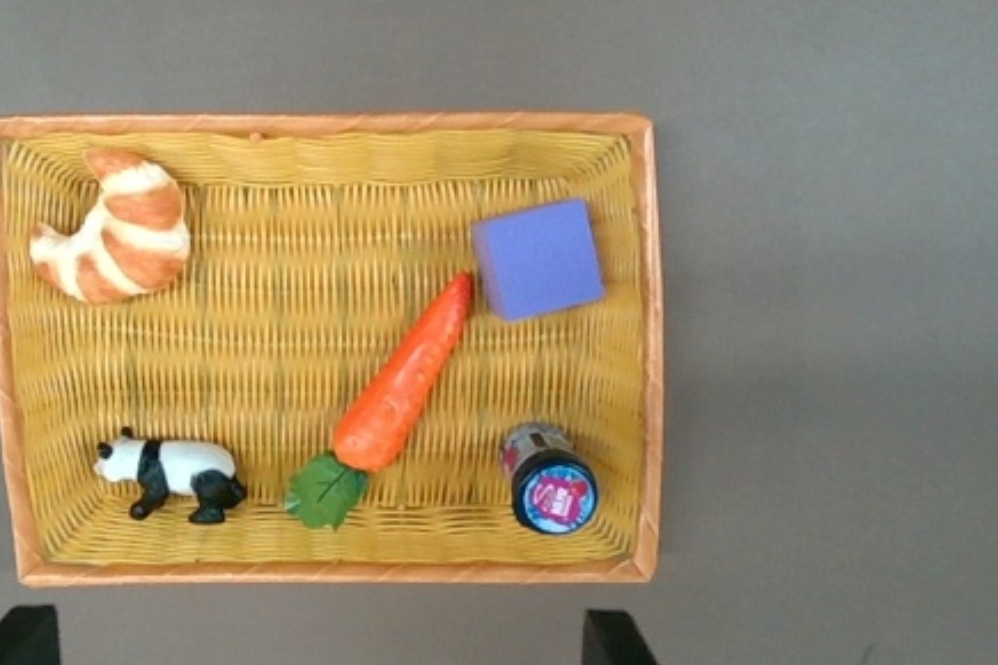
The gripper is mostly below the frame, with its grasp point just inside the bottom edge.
### In the wrist camera image, what side-to-side and up-down translation aligns the tool tip with the tray at (x=5, y=340)?
left: 21.5 centimeters and up: 2.1 centimeters

### Compute the depth of the tray at (x=5, y=340) in camera coordinates.
roughly 53.6 centimeters

